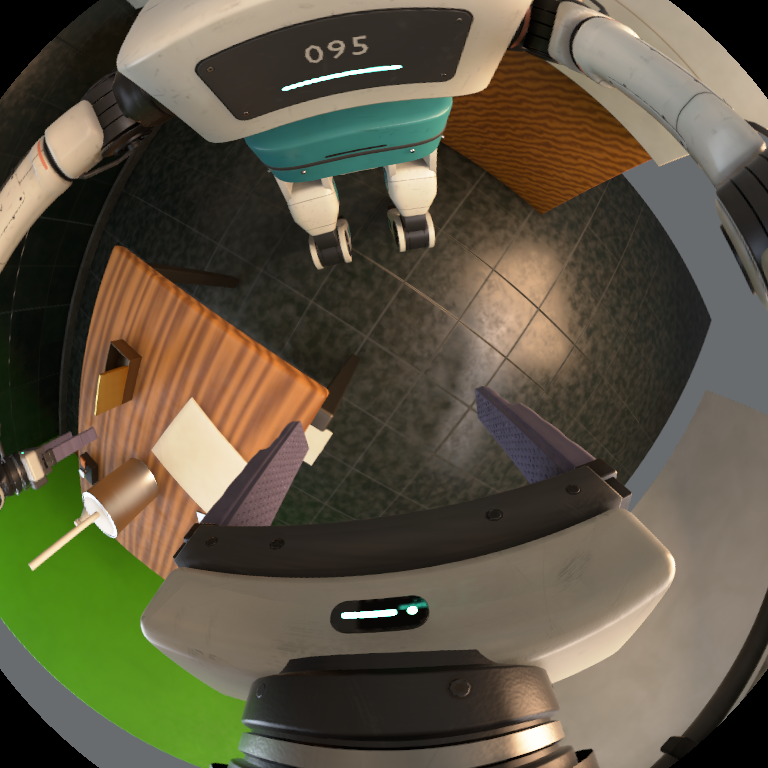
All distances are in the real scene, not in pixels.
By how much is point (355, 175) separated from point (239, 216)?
595 millimetres

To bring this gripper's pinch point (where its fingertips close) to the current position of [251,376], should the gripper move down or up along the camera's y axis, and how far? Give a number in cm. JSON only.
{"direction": "up", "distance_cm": 4.1}

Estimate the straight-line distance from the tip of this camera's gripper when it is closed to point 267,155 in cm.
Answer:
35.3

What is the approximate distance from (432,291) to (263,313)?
78.7 centimetres

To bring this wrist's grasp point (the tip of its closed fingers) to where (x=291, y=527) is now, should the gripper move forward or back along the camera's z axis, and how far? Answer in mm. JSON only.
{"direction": "back", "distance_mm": 133}

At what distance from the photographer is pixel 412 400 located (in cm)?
135.1

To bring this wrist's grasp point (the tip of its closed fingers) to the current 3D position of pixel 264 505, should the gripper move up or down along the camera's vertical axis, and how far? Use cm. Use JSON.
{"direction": "down", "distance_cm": 3.4}

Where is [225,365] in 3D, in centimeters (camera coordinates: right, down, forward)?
(-31.8, -3.7, 51.8)

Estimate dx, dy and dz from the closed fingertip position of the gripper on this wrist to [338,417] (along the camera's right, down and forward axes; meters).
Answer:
(-0.224, 0.135, 1.167)

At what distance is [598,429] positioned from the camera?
4.589ft

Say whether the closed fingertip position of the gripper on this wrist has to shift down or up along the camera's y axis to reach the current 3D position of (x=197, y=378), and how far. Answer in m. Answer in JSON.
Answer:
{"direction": "up", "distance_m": 0.038}

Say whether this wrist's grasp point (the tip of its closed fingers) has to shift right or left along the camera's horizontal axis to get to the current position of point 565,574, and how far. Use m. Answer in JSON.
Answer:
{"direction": "right", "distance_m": 0.031}

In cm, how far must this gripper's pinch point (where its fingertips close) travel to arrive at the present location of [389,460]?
127.7

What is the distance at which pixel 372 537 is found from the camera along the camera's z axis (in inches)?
2.61

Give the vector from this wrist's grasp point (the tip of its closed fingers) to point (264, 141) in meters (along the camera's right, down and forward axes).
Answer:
(-0.150, -0.323, 0.036)

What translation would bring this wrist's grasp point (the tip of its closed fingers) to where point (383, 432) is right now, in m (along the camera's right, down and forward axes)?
(-0.006, 0.210, 1.185)

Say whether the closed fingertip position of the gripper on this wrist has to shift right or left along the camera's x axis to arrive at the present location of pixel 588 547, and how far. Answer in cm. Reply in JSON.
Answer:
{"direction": "right", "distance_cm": 3.9}

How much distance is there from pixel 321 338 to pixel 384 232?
56.0cm

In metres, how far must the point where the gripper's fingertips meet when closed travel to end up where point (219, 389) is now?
0.473

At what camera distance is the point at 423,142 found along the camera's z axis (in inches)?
11.55
